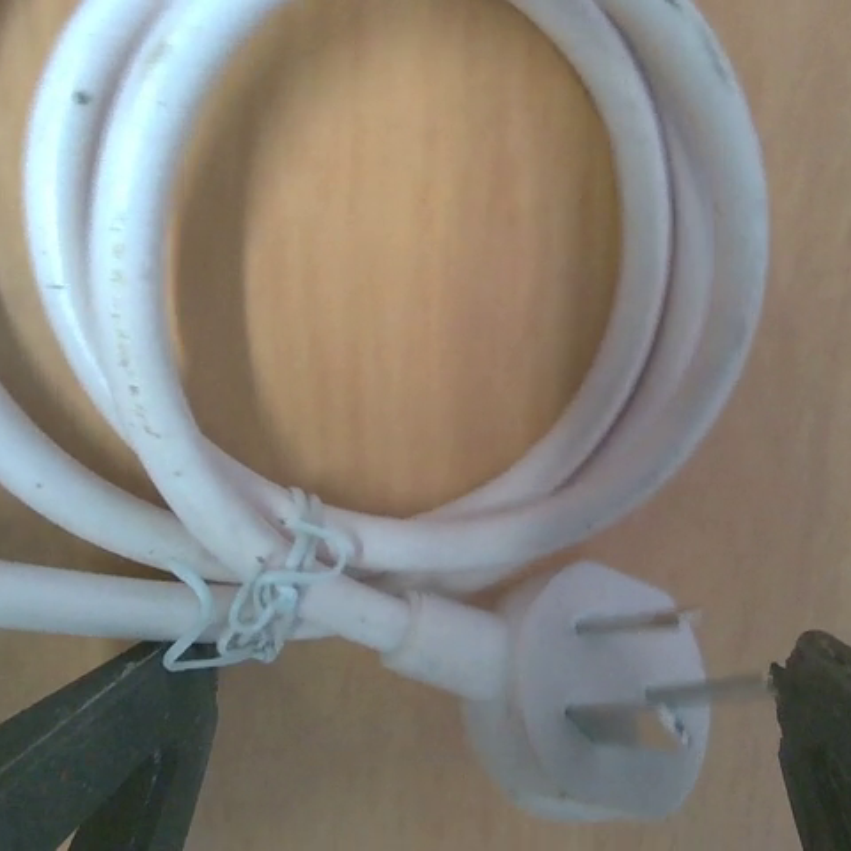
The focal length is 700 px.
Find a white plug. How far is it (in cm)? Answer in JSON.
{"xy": [564, 770], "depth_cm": 8.7}
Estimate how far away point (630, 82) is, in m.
0.097
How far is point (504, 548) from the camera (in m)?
0.099
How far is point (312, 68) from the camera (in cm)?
8.6
